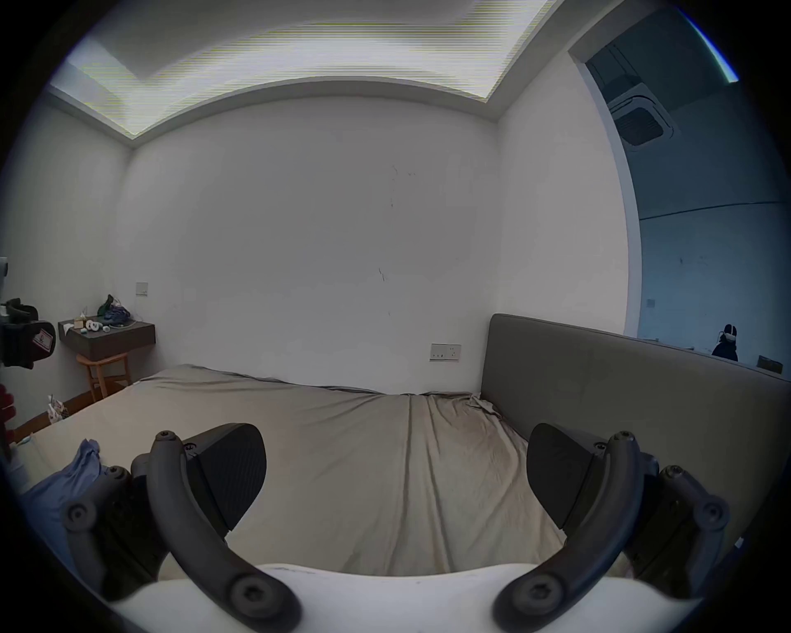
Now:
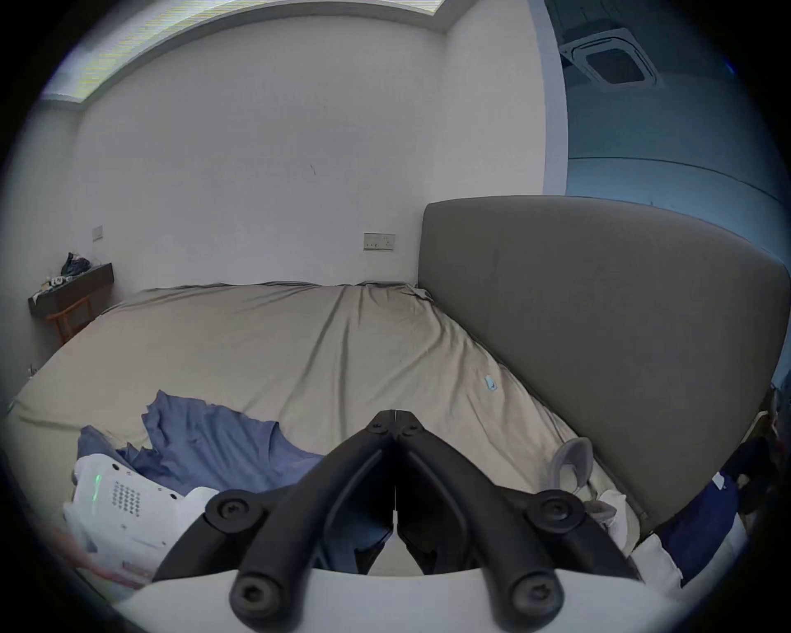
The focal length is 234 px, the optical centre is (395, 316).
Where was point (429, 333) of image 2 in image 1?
[508, 460]
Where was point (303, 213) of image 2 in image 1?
[370, 320]
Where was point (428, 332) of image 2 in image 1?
[507, 459]
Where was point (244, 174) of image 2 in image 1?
[308, 271]
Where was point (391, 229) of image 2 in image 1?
[457, 339]
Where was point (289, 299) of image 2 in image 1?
[357, 413]
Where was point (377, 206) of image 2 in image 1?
[444, 316]
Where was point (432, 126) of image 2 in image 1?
[495, 229]
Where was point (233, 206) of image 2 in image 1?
[295, 303]
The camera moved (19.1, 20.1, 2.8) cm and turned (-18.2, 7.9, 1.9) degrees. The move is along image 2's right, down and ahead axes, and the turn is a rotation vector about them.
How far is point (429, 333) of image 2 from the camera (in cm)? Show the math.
Same point in image 1: (508, 460)
Lens distortion: too large to triangulate
Depth ~ 83.8 cm
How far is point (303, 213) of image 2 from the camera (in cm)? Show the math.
Same point in image 1: (370, 320)
Lens distortion: too large to triangulate
Depth ~ 113.1 cm
